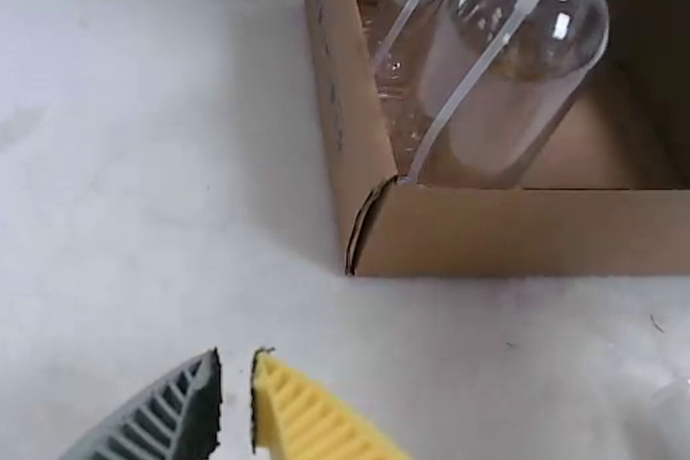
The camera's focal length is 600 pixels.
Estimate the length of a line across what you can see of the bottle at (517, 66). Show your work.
True size ≈ 4.4 cm
Edges: (433, 34), (575, 89)
Apparent size = √((575 − 433)² + (89 − 34)²) = 152 px
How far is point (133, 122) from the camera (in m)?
0.256
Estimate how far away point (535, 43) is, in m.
0.156
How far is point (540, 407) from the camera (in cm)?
19.7
